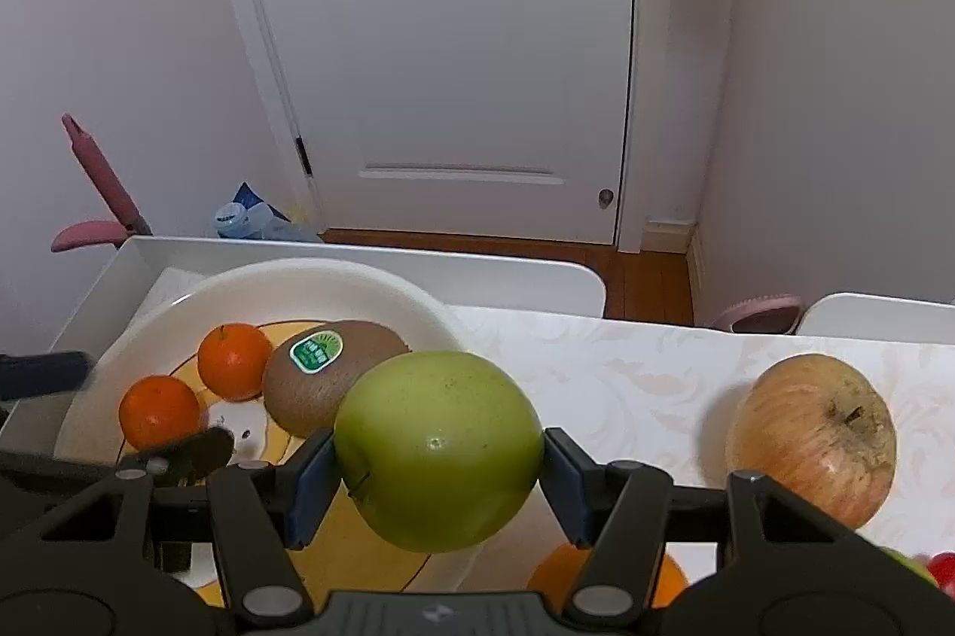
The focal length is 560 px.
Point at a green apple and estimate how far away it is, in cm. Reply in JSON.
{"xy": [437, 439], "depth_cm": 11.4}
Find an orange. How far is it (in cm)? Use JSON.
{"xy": [233, 357], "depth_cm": 24.0}
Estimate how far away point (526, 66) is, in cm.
105.0
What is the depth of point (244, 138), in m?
1.195
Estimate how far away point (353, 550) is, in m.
0.203
